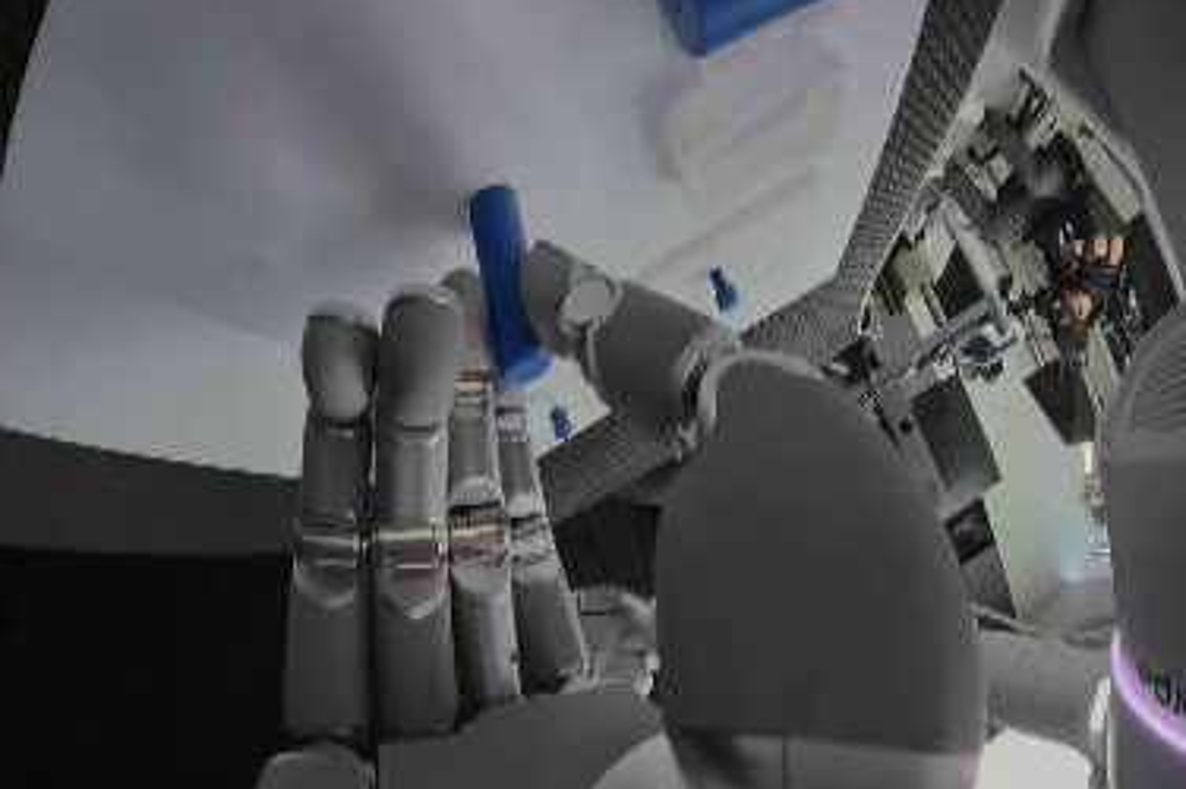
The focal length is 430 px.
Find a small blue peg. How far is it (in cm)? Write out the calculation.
Location: (503, 279)
Opposite edges: (487, 187), (526, 379)
Span in pixels = √((526 - 487)² + (379 - 187)²) = 196 px
Actual span ≈ 5.0 cm
Depth = focal length · actual span / span in pixels = 430 · 5.0 / 196 = 11.0 cm
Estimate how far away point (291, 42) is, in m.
0.063
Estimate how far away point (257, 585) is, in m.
0.303
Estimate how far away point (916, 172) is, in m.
0.240
